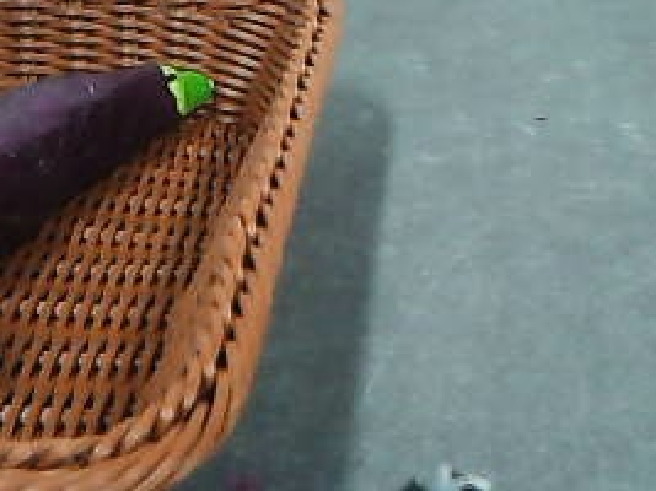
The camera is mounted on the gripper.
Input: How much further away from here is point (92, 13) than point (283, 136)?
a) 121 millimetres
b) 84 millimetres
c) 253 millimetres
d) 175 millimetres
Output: a) 121 millimetres
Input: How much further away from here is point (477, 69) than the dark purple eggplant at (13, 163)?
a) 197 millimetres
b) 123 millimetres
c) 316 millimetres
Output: a) 197 millimetres
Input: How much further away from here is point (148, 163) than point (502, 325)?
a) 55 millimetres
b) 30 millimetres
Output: a) 55 millimetres
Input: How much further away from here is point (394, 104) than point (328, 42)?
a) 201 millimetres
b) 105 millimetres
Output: b) 105 millimetres
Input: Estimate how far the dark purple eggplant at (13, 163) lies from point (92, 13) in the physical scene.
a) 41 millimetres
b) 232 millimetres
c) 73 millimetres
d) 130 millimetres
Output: d) 130 millimetres
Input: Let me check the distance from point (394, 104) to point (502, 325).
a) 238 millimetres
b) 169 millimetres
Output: b) 169 millimetres
